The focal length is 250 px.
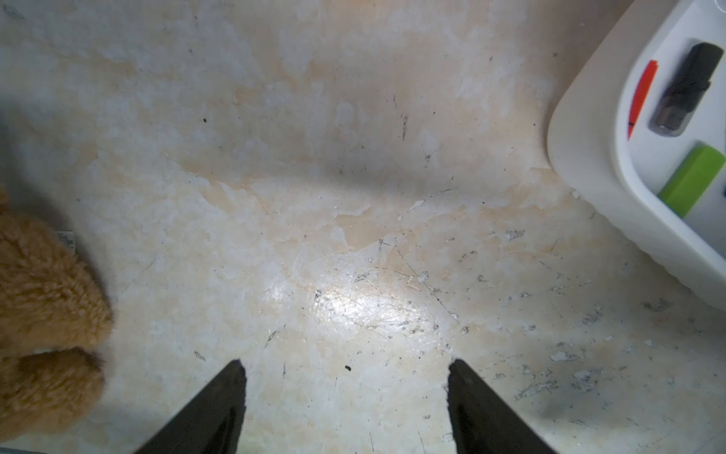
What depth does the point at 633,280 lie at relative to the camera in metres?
0.206

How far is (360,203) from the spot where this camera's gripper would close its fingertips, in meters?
0.121

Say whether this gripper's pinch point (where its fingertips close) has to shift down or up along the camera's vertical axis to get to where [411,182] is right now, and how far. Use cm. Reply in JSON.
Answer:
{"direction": "up", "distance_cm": 8.2}

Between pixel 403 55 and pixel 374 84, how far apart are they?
0.027 metres

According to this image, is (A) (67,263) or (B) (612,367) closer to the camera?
(A) (67,263)

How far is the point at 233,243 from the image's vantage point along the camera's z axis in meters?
0.202

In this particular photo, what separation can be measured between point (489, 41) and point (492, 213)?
0.114 metres

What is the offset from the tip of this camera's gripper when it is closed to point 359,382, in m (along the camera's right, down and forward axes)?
(0.003, 0.077, 0.128)

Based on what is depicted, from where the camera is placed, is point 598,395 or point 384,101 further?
point 598,395

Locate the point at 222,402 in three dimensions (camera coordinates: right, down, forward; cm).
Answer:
(-4.0, 5.0, 7.7)

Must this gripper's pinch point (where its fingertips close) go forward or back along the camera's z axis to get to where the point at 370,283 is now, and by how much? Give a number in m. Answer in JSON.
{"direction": "forward", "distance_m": 0.112}

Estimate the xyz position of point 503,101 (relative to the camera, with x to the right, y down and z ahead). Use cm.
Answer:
(10.7, -8.5, 18.3)

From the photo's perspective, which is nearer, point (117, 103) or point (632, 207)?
point (632, 207)

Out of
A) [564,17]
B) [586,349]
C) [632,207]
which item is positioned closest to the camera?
[632,207]

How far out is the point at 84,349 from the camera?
0.197m

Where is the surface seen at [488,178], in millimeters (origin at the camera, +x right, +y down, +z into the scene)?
(100, -35, 193)

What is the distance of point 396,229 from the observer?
0.200 meters

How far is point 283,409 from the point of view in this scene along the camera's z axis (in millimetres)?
228

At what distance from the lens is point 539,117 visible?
0.185 meters

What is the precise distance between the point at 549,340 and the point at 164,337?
328 mm

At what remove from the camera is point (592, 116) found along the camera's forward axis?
138mm

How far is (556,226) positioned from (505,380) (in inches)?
5.18

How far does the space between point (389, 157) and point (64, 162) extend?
0.804 feet

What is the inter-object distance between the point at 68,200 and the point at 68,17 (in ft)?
0.396

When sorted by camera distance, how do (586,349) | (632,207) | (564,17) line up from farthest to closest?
(586,349) > (564,17) > (632,207)

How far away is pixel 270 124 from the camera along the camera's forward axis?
18.7 cm

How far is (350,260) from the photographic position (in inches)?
8.04
